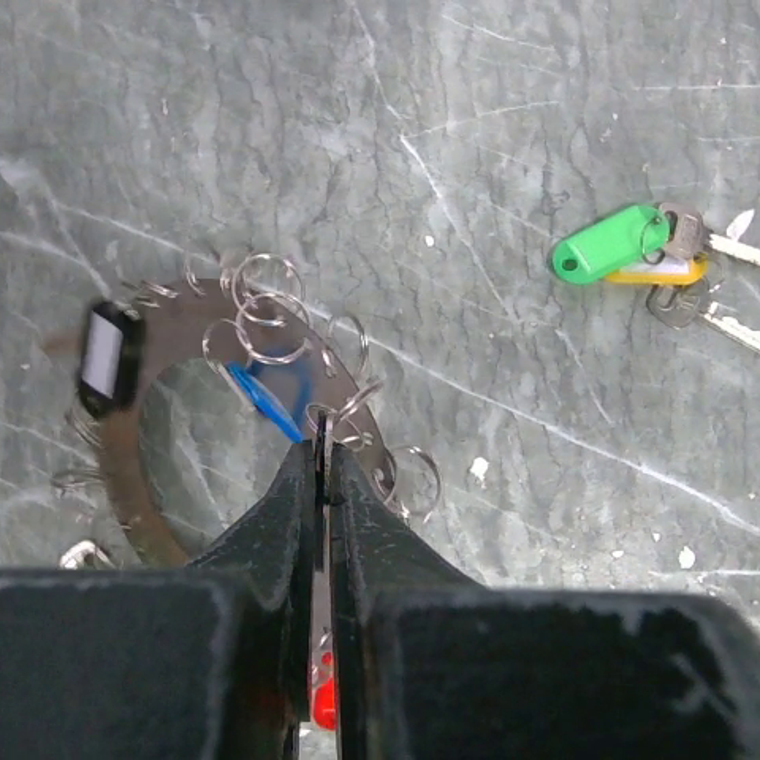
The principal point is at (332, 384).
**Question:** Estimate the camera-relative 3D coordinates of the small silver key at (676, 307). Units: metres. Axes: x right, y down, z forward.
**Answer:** (0.145, -0.032, 0.259)

